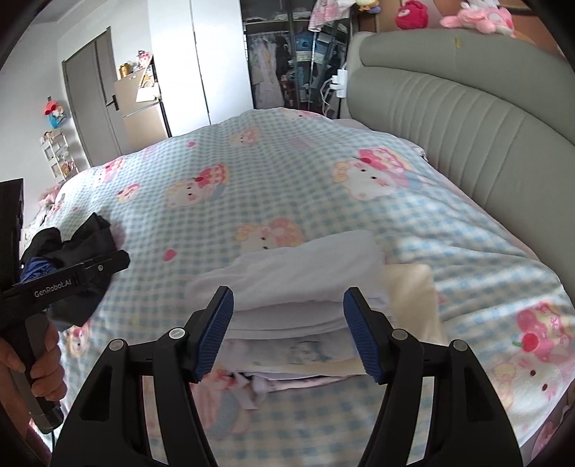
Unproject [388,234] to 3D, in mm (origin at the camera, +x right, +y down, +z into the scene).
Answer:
(194, -1, 384)

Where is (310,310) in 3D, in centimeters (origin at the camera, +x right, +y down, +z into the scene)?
(2.1, 6.6, 18.2)

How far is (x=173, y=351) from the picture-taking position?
0.213 ft

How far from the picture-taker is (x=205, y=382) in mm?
258

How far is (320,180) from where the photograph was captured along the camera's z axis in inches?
21.22

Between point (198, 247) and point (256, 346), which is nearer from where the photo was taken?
point (256, 346)

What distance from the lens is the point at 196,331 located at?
3.09 inches

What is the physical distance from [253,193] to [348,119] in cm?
78.5

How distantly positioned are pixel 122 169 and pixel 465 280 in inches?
49.43

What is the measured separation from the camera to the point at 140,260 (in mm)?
453

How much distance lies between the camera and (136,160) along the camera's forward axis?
2.726ft

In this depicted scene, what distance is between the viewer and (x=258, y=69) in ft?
4.69

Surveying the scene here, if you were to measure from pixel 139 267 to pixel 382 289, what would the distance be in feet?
1.65

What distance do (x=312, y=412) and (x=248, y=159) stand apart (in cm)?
72.5

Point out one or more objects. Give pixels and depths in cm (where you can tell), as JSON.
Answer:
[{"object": "blue-and-white checked cover", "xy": [288, 187], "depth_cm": 57.0}, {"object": "door", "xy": [90, 93]}, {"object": "grey padded headboard", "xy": [449, 119], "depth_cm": 42.1}, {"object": "black garment", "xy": [82, 244]}, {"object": "wardrobe", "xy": [288, 64], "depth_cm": 143.2}]

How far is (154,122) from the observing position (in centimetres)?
159.9

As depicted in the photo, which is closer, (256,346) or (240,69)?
(256,346)

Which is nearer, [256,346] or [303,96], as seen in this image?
[256,346]
